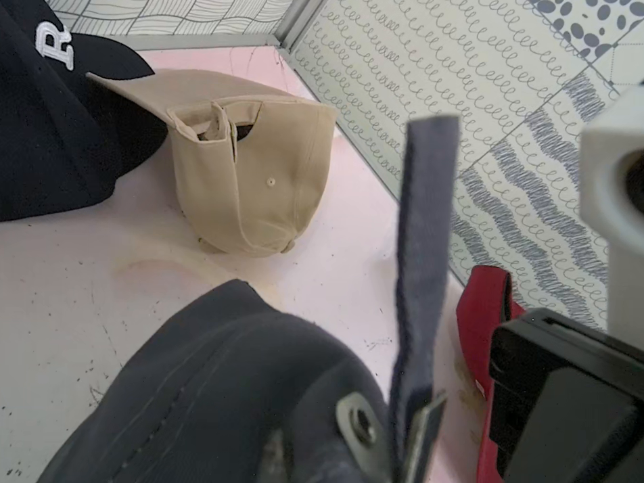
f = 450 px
The beige cap seen at (251, 175) is how far from the camera? [inches] 17.0 in.
The metal buckle seen at (420, 462) or the spot at (145, 129), farther from camera? The spot at (145, 129).
Depth of the spot at (530, 224) from the viewer? [inches] 25.2 in.
Need the farther of the spot at (75, 246) and the spot at (296, 31) from the camera. The spot at (296, 31).
